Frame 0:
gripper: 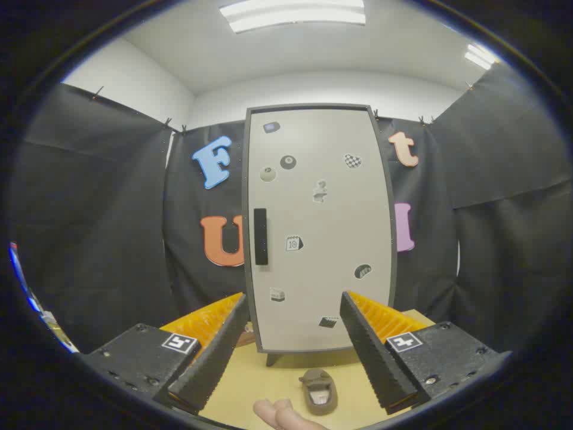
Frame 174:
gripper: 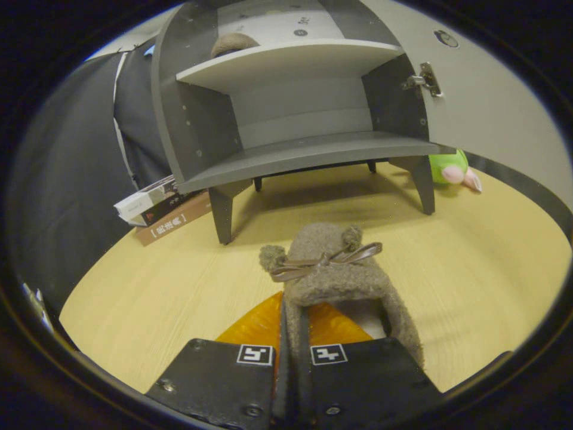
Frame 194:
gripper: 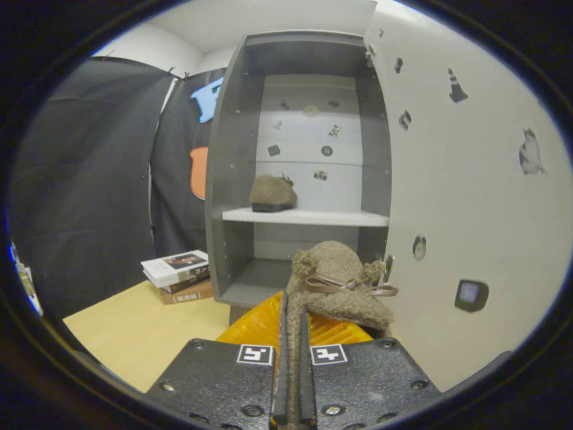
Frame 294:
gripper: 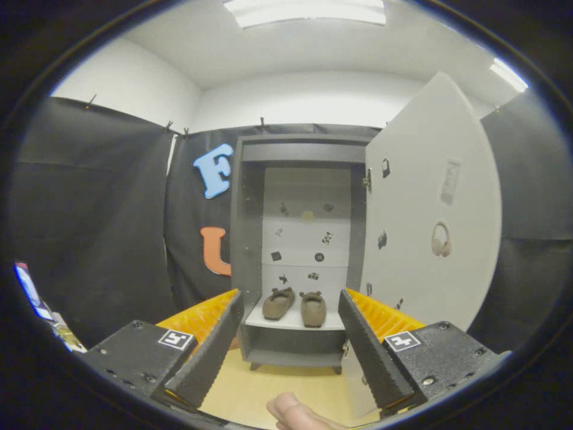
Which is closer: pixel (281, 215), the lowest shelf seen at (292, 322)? The lowest shelf seen at (292, 322)
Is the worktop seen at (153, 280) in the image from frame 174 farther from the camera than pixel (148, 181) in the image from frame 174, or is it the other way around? Pixel (148, 181) in the image from frame 174
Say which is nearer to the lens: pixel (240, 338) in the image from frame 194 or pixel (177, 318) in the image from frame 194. Pixel (240, 338) in the image from frame 194
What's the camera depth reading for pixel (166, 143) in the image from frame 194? 887 mm
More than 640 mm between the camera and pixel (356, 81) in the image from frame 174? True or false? False
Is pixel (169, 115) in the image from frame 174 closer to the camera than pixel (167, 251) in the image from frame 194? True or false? True
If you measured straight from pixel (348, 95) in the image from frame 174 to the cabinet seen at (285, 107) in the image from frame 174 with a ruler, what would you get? 160 mm
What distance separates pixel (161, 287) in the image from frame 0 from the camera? 1056 mm
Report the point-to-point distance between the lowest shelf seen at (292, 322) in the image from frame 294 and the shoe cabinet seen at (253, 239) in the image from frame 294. 349 mm
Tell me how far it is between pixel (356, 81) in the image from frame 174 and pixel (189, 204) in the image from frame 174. 530 mm
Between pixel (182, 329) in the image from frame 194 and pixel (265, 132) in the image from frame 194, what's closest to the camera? Pixel (182, 329) in the image from frame 194
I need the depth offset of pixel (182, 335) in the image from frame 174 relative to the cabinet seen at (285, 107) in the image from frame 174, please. -256 mm
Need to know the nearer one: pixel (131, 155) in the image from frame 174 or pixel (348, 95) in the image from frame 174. Pixel (348, 95) in the image from frame 174
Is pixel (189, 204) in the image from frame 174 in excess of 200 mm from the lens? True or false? True
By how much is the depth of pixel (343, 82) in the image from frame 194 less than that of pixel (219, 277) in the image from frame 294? 469 mm
